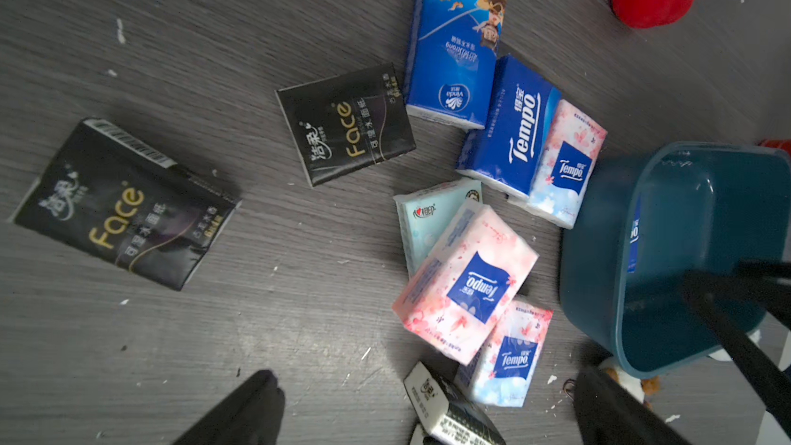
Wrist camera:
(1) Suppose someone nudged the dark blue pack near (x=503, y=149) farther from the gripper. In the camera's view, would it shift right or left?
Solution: Right
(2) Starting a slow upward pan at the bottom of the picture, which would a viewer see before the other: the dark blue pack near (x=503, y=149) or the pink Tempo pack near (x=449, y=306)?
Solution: The pink Tempo pack
